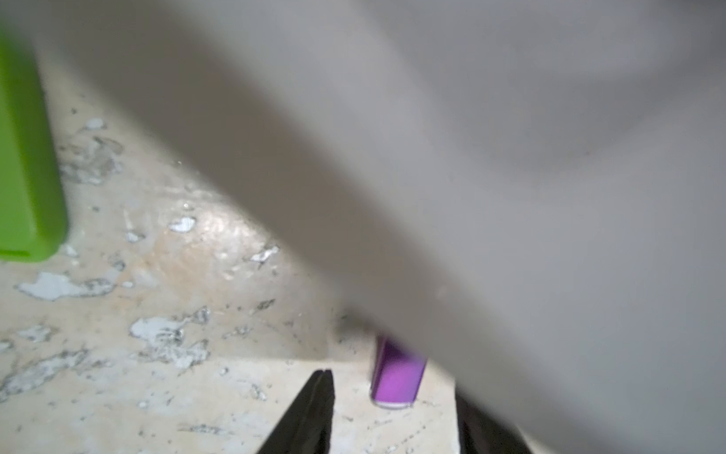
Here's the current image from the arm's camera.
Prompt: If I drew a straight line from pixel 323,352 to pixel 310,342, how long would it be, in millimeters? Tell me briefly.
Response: distance from pixel 323,352 to pixel 310,342 is roughly 6 mm

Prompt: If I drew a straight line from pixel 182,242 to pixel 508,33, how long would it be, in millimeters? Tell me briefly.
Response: distance from pixel 182,242 to pixel 508,33 is roughly 101 mm

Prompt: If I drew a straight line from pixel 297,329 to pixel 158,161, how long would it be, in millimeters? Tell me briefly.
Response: distance from pixel 297,329 to pixel 158,161 is roughly 61 mm

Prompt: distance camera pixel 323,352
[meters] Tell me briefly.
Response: In camera coordinates, pixel 323,352 has a depth of 0.106 m.

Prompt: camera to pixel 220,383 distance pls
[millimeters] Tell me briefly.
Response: From the lens, pixel 220,383 is about 109 mm away.

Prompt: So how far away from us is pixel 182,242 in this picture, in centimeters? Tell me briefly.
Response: The distance between the lens and pixel 182,242 is 8.7 cm.

